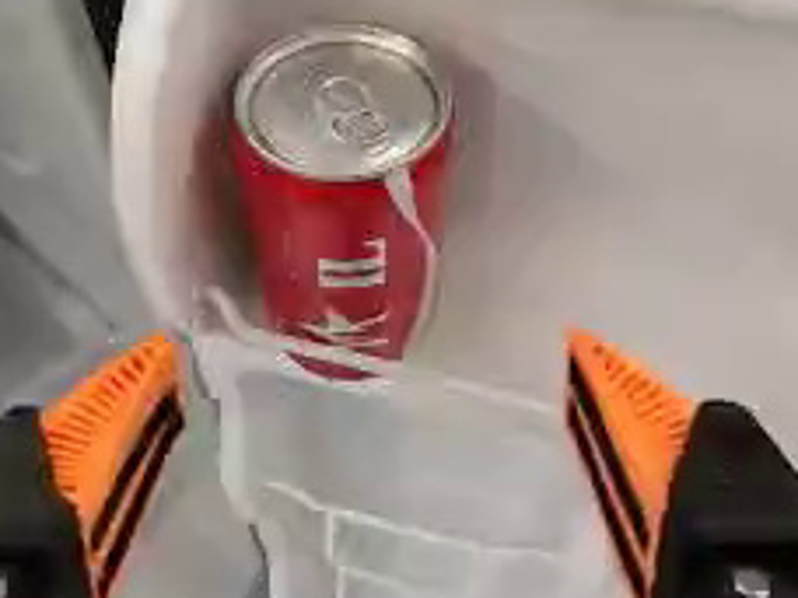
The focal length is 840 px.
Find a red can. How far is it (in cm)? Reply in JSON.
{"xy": [344, 208], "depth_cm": 20.1}
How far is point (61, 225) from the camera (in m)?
0.489
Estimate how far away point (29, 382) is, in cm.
56.2
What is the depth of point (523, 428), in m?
0.260
